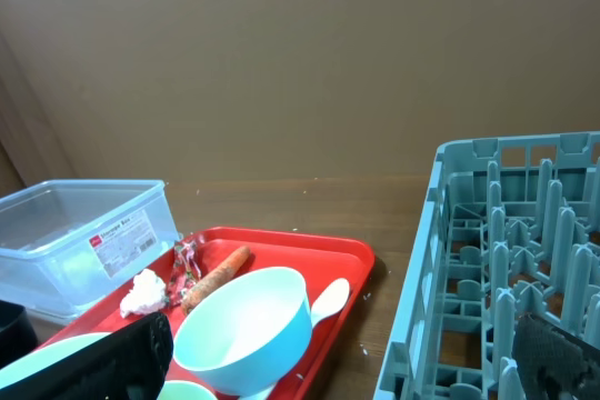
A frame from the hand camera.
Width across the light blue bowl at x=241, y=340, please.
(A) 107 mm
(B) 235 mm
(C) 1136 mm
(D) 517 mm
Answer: A
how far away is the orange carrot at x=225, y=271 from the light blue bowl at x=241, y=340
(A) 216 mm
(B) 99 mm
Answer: B
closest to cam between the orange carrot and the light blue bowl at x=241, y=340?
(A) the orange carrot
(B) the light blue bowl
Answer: B
